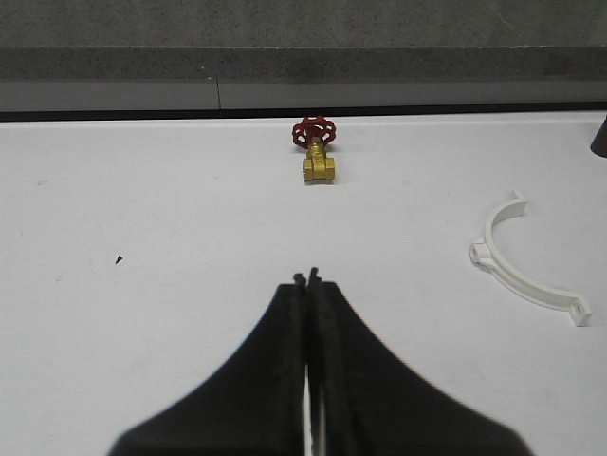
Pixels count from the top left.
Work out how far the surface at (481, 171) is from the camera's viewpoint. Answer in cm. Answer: 54.1 cm
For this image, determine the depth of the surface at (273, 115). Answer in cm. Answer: 61.5 cm
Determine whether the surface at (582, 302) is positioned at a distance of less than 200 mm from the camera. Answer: no
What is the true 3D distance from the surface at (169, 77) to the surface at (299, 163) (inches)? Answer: 7.5 in
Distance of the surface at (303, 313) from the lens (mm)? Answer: 111 mm
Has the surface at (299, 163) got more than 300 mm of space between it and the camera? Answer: yes
